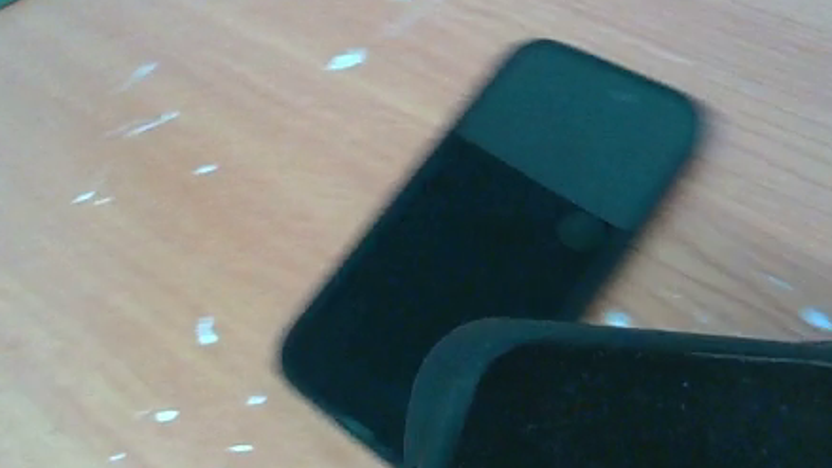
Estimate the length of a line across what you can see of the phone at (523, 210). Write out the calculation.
Real size ≈ 15.0 cm
Endpoints: (348, 429), (634, 72)
Size in pixels = √((634 - 348)² + (429 - 72)²) = 457 px
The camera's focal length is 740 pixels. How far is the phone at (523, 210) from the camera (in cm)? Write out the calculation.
Depth = focal length × real size / size in pixels = 740 × 15.0 / 457 = 24.3 cm
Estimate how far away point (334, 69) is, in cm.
29.5
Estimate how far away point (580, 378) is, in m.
0.119
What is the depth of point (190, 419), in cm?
24.9
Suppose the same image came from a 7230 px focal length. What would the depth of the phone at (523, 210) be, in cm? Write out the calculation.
Depth = focal length × real size / size in pixels = 7230 × 15.0 / 457 = 237.3 cm
